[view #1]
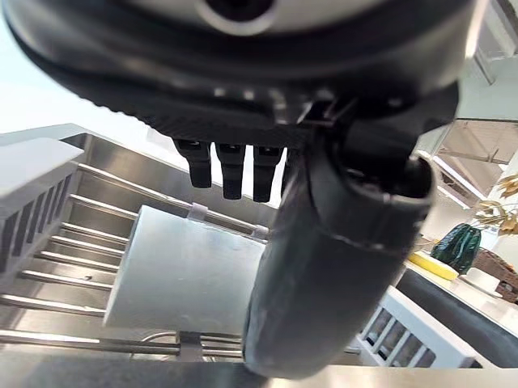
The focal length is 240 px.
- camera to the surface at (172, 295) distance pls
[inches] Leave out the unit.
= 5.0
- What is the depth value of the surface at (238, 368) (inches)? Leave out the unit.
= 2.9
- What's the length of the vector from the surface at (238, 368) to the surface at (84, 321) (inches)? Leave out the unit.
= 6.0
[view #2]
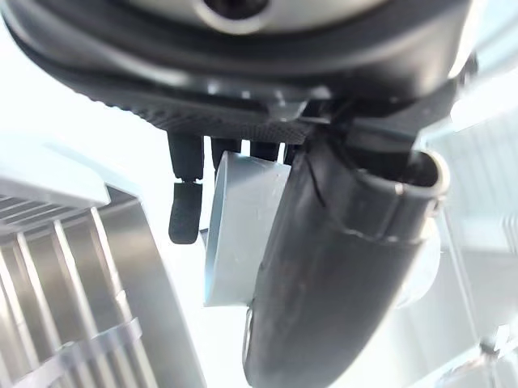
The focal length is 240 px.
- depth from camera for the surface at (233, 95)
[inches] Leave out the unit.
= 2.1
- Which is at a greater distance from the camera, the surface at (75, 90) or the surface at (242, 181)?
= surface at (242, 181)
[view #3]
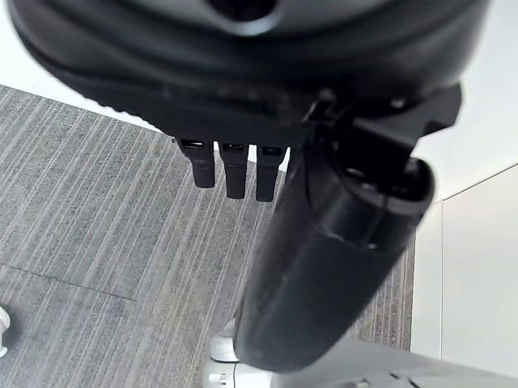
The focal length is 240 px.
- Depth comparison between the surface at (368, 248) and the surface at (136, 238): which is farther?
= surface at (136, 238)
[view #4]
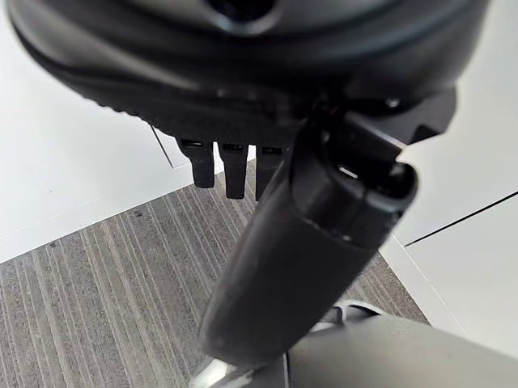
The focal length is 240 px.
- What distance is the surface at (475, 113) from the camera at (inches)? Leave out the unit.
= 12.5
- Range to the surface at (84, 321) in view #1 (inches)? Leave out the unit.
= 6.6
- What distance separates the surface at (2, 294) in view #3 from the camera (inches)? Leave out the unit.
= 20.2
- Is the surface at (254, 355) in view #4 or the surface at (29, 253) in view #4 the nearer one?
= surface at (254, 355) in view #4
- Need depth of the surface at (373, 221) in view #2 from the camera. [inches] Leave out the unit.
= 2.1
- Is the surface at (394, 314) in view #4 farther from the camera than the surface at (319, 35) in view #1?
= yes
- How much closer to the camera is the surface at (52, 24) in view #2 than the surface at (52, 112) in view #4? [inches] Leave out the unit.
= 13.4
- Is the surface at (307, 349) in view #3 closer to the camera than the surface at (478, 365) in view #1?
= yes
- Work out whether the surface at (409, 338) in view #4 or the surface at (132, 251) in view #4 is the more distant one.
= surface at (132, 251) in view #4
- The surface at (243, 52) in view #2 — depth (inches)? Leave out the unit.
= 1.8
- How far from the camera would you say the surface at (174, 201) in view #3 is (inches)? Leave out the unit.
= 25.2
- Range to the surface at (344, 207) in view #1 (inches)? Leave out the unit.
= 2.0
